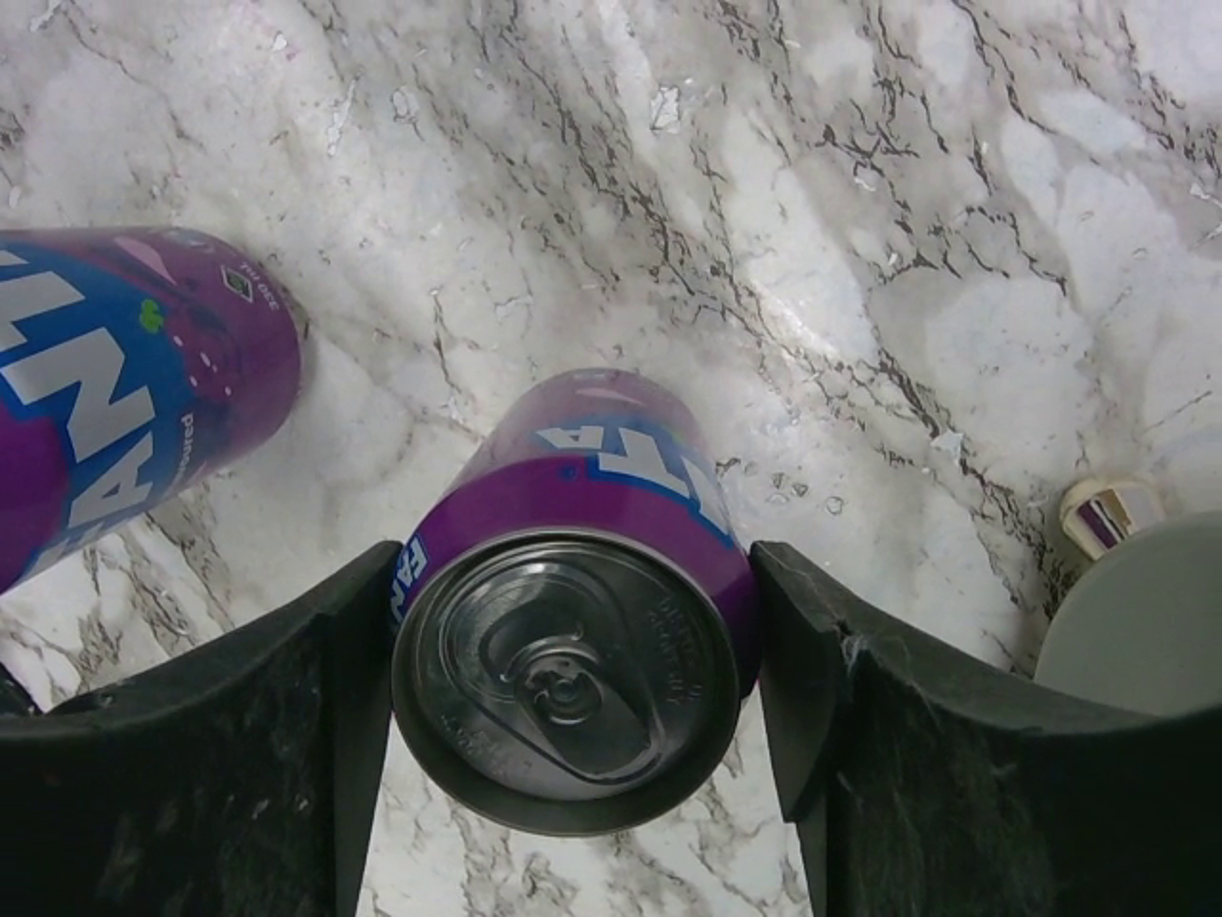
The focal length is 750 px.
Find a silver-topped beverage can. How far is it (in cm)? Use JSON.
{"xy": [575, 669], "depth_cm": 11.4}
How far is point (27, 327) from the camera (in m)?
0.12
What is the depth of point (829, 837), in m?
0.09
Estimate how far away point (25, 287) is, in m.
0.13
